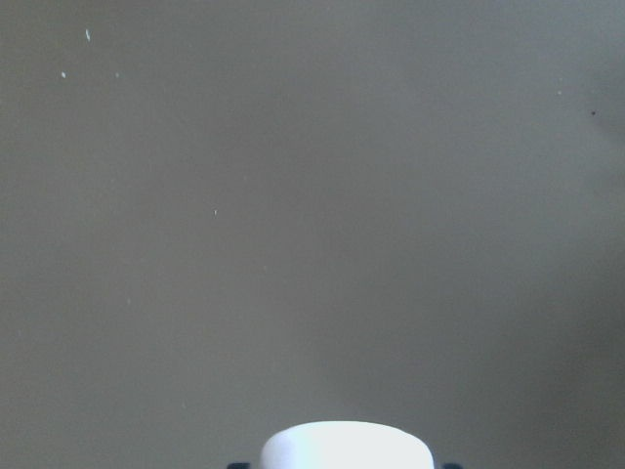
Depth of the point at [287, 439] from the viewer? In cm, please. 14.0cm.
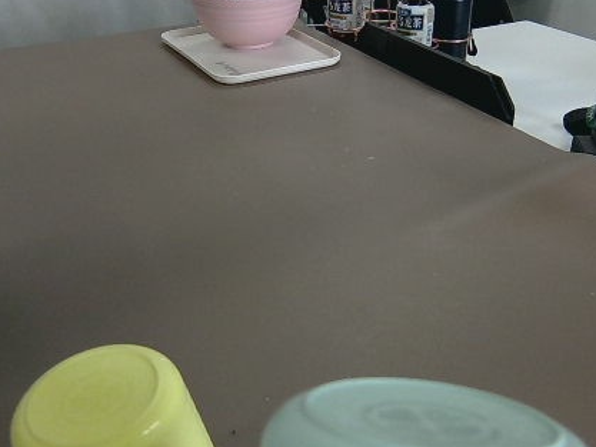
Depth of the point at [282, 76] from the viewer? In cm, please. 100.5cm.
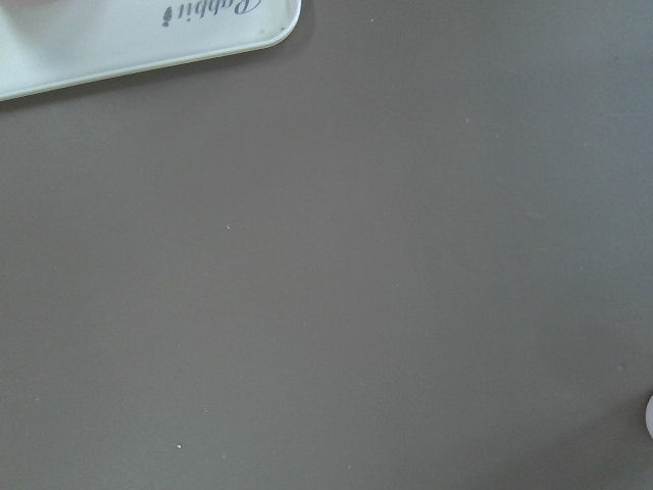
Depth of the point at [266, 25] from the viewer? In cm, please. 38.4cm.
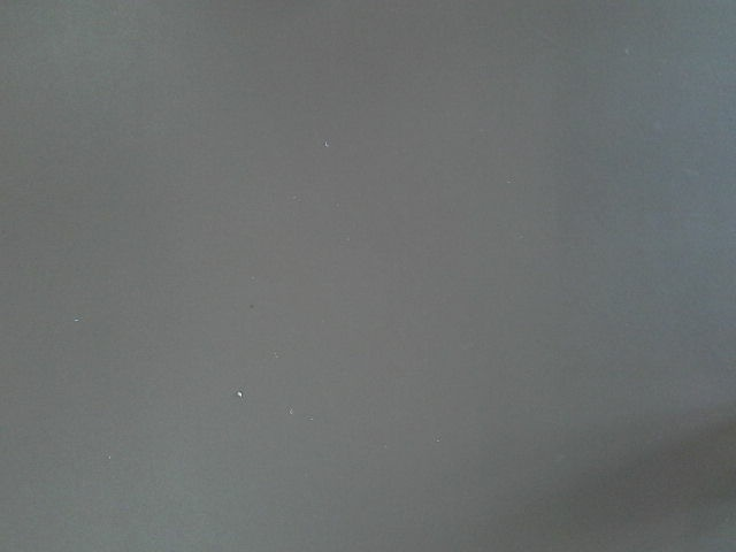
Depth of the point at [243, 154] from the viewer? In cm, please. 36.7cm.
